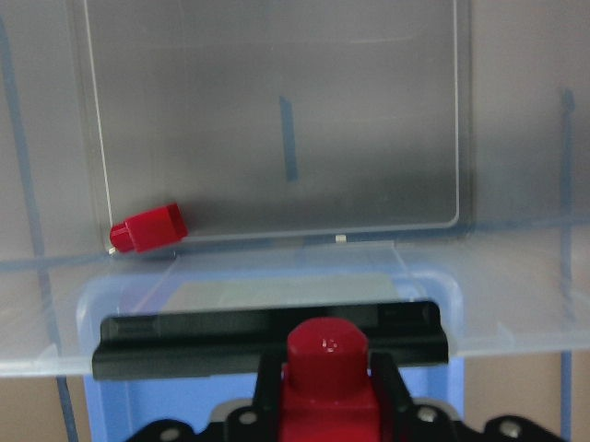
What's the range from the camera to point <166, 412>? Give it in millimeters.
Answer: 408 millimetres.
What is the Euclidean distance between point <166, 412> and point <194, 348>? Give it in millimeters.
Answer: 239 millimetres.
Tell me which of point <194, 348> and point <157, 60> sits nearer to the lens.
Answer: Point <194, 348>.
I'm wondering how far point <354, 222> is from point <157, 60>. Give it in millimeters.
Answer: 218 millimetres.
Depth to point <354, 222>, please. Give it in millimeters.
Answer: 377 millimetres.
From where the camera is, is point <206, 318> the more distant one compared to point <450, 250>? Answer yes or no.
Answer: No.
